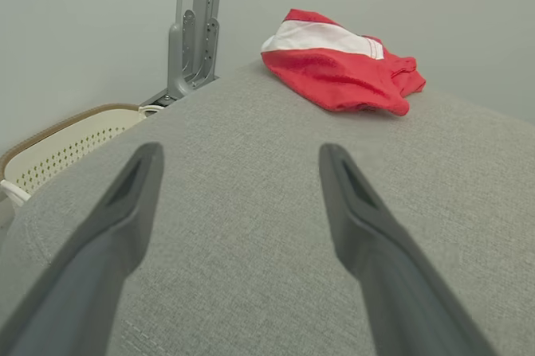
Input: How long is the garment at [334, 64] physically? No need to be exact. Tell me briefly.
Output: 17 centimetres end to end.
Input: In this picture, how far from the camera is the garment at [334, 64]? No need to be exact. Tell me briefly.
Output: Depth: 45 centimetres.
